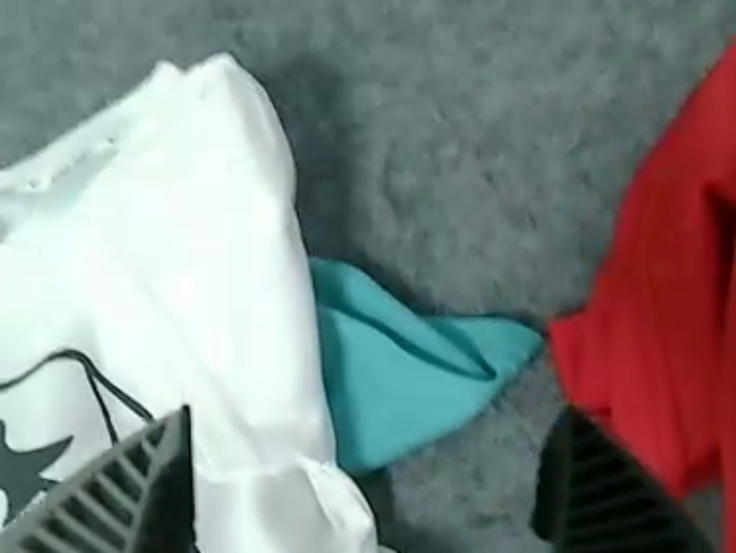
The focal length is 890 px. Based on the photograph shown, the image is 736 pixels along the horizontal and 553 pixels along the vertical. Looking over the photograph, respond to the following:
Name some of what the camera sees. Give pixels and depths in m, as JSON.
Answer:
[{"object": "teal shirt", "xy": [396, 380], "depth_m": 0.304}, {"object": "white shirt", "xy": [73, 412], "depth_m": 0.288}]

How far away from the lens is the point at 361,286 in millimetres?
319

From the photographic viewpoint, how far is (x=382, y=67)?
35.9 cm

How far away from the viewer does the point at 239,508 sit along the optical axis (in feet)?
0.906

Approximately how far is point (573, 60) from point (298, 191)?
0.113 meters

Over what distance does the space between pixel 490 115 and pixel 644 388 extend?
11.8 cm

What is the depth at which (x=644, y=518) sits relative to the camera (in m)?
0.104

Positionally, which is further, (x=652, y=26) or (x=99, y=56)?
(x=99, y=56)

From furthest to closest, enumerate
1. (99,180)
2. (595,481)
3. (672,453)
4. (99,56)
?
1. (99,56)
2. (99,180)
3. (672,453)
4. (595,481)

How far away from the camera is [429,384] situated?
0.301 metres

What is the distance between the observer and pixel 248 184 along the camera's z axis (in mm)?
295

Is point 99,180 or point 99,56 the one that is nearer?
point 99,180

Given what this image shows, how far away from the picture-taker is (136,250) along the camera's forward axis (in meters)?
0.305

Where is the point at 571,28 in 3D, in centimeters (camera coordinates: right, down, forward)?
(7.5, -9.2, 34.6)

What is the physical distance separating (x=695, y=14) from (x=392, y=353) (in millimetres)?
164

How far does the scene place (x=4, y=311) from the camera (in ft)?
1.050

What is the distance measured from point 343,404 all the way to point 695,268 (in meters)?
0.119

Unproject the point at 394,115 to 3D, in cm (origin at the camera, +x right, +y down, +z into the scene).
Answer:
(1.0, -6.3, 35.2)
